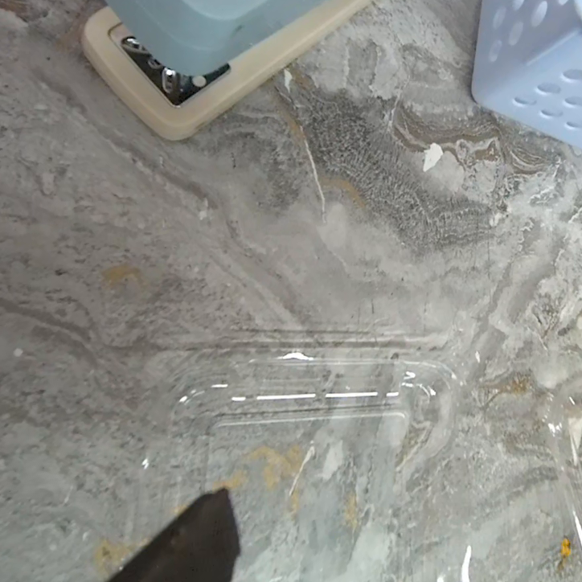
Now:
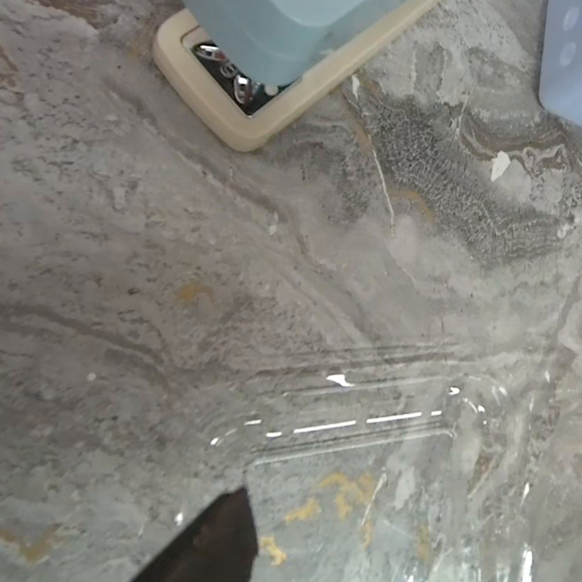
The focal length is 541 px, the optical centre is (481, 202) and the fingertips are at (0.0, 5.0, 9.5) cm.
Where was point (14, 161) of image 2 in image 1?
out of view
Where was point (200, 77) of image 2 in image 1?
[128, 69]
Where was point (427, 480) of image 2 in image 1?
[356, 453]
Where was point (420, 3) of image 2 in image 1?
[350, 1]
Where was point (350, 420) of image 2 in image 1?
[278, 396]
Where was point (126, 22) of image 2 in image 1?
[56, 16]
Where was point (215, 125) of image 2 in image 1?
[144, 115]
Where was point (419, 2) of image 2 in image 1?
out of view
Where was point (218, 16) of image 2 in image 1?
[132, 9]
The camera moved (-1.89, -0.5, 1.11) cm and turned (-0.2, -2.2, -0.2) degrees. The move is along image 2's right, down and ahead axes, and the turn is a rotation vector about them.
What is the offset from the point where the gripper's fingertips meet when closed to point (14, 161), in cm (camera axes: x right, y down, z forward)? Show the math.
In image 1: out of view, so can't triangulate
Depth by eye: about 13.5 cm
Right of the camera = (x - centre x) * depth / focal length = (14 - 481) * 13.5 / 541 = -11.7 cm
Down from the camera = (y - centre y) * depth / focal length = (161 - 202) * 13.5 / 541 = -1.0 cm
Offset = (right, down, depth) - fingertips = (-11.7, -1.0, 13.5) - (0.0, 5.0, 9.5) = (-11.7, -6.0, 4.0) cm
Would the fingertips close on that exact spot? no
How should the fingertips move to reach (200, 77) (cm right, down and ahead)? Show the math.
In image 1: (128, 69)
Lens distortion: small
Without the rotation = (128, 69) rotated by (0.2, 2.2, 0.2) degrees = (157, 69)
Disparity in x = 157 - 200 = -43 px
Pixels from centre = 157 - 481 = -324 px
Depth = (focal length * move right - pixels from centre * move ahead) / disparity = (541 * (-1.89) - (-324) * 1.11) / (-43) = (-1022.49 - (-359.64)) / (-43) = -662.85 / (-43) = 15.4 cm
Right of the camera: about -8.0 cm
Down from the camera: about -3.3 cm
Offset = (right, down, depth) - fingertips = (-8.0, -3.3, 15.4) - (0.0, 5.0, 9.5) = (-8.0, -8.3, 5.9) cm
Would the fingertips close on that exact spot? no
